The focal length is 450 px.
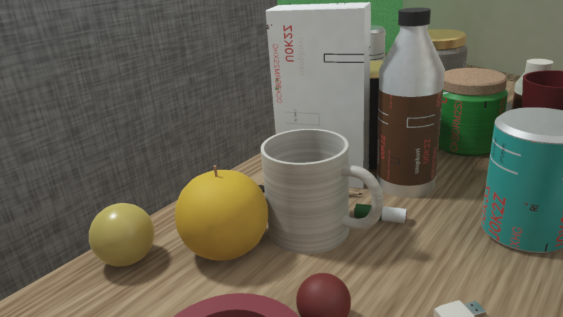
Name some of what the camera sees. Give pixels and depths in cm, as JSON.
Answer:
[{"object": "box", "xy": [323, 72], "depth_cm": 46.6}, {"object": "ball", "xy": [121, 234], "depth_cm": 38.3}, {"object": "jar", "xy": [470, 110], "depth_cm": 53.4}]

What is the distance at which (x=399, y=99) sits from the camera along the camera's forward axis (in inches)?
17.43

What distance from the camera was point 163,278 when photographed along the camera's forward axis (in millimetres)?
393

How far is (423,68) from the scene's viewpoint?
1.407 ft

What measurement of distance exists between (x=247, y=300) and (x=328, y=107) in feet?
0.767

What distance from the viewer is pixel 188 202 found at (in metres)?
0.379

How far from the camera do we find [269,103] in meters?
1.161

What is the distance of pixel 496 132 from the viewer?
1.239 ft

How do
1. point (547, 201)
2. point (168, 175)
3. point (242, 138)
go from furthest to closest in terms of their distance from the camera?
point (242, 138) → point (168, 175) → point (547, 201)

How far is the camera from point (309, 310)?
31.0 centimetres

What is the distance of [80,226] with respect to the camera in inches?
31.81

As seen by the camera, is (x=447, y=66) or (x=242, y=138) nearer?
(x=447, y=66)

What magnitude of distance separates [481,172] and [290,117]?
0.233 metres

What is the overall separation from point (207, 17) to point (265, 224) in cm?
66.1

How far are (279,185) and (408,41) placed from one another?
0.620ft

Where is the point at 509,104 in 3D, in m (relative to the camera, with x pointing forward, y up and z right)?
(0.714, 0.086, 0.364)

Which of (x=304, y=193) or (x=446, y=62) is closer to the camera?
(x=304, y=193)

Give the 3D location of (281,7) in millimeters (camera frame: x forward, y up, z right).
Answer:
(472, 159, 0)
